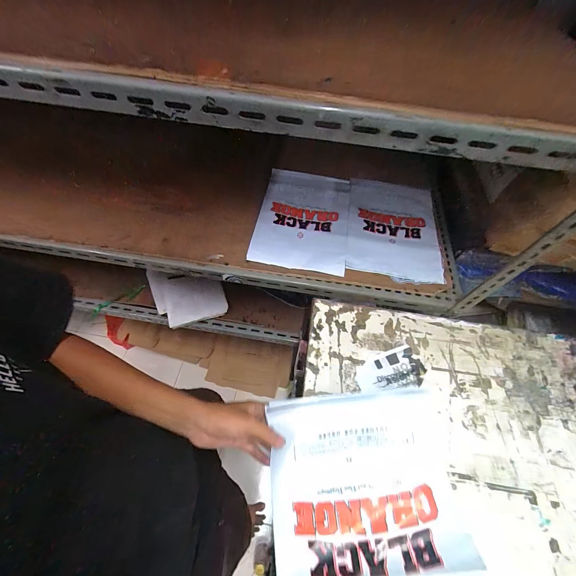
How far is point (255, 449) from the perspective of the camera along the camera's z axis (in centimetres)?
41.1

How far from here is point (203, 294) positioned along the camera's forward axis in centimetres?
106.9

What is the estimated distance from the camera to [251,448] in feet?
1.353

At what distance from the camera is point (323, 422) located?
402 millimetres

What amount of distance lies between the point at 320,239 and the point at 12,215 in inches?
30.56

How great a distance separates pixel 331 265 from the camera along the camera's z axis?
2.283 feet

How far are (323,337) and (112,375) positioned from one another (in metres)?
0.420

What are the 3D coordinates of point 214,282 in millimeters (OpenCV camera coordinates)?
(-290, -21, 1064)

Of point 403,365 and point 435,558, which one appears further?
point 403,365

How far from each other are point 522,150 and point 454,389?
47.5 cm

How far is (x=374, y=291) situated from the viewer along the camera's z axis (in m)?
0.682

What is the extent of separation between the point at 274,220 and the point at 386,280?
0.351 meters

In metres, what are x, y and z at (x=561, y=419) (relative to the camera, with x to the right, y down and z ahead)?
(0.587, 0.281, 0.579)

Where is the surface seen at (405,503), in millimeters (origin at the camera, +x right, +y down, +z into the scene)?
(162, 299, 374)

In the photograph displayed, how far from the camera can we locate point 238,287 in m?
1.043

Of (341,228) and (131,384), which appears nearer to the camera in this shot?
(131,384)

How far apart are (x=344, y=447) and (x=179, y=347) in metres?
1.215

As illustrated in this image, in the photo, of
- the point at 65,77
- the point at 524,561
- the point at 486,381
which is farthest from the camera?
the point at 486,381

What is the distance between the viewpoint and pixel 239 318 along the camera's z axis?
1.047 meters

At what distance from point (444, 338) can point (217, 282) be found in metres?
0.786

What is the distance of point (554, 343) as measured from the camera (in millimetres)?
663

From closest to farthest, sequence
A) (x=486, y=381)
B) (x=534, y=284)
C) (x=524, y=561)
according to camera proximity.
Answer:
(x=524, y=561) < (x=486, y=381) < (x=534, y=284)

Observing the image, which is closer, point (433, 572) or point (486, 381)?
point (433, 572)
